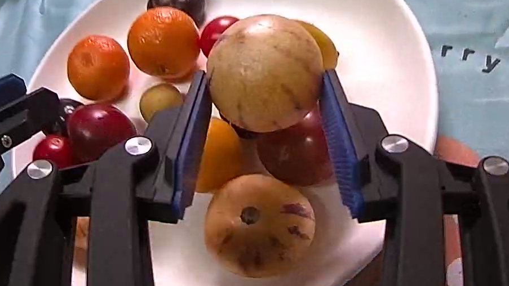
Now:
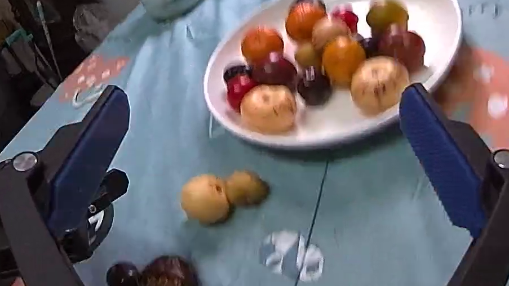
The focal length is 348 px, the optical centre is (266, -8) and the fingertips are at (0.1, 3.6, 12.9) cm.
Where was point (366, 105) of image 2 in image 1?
[224, 269]
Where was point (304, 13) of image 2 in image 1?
[158, 23]
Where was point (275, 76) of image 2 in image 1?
[96, 145]
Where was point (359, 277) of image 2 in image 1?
out of view
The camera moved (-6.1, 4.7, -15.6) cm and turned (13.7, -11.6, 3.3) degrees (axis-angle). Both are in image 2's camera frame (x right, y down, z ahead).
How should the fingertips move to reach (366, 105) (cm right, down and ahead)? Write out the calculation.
Same point in image 1: (224, 269)
Lens distortion: too large to triangulate
Estimated depth: about 23.4 cm
Right of the camera: about 7.2 cm
Down from the camera: about 8.2 cm
Offset = (right, down, depth) - fingertips = (7.2, 8.2, 23.4) - (0.1, 3.6, 12.9) = (7.1, 4.6, 10.5) cm
Between the fingers? no
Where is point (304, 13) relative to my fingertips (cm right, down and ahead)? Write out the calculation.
Same point in image 1: (158, 23)
Lens distortion: small
Without the rotation = (158, 23) rotated by (-13.7, 11.6, -3.3) degrees = (233, 112)
Shift in y = 112 - 13 = 99 px
Pixels from centre = 112 - (-8) = 120 px
Depth = (focal length * move down - pixels from centre * move ahead) / shift = (348 * 4.7 - 120 * (-15.6)) / 99 = (1635.6 - (-1872)) / 99 = 3507.6 / 99 = 35.4 cm
Right of the camera = (x - centre x) * depth / focal length = (304 - 266) * 35.4 / 348 = 3.9 cm
Down from the camera = (y - centre y) * depth / focal length = (13 - (-8)) * 35.4 / 348 = 2.1 cm
Offset = (right, down, depth) - fingertips = (3.9, 2.1, 35.4) - (0.1, 3.6, 12.9) = (3.8, -1.5, 22.5) cm
Between the fingers? no
